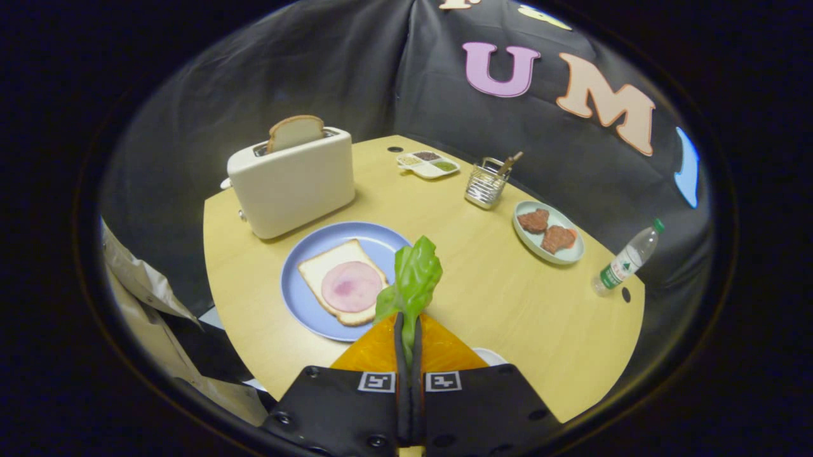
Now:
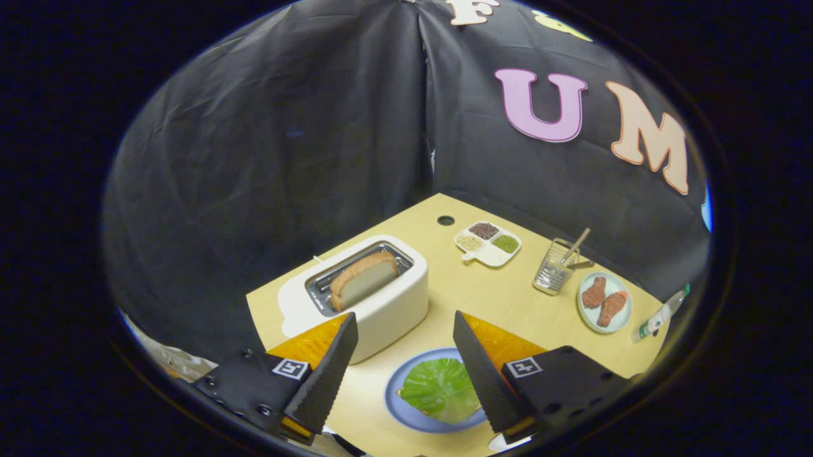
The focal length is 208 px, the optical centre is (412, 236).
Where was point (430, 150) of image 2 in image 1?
[396, 102]
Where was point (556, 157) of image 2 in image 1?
[506, 110]
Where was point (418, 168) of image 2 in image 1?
[382, 116]
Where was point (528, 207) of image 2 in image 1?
[477, 152]
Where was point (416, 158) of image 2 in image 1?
[382, 108]
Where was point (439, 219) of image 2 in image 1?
[389, 148]
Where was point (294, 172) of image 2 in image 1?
[274, 108]
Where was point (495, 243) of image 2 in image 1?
[434, 164]
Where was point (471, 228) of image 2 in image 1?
[415, 153]
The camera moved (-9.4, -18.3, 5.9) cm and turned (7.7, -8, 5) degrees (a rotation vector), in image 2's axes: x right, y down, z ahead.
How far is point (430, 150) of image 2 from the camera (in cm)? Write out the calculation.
In image 1: (396, 102)
Lens distortion: too large to triangulate
Depth ≈ 79.6 cm
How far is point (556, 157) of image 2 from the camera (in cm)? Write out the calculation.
In image 1: (506, 110)
Lens distortion: too large to triangulate
Depth ≈ 48.8 cm
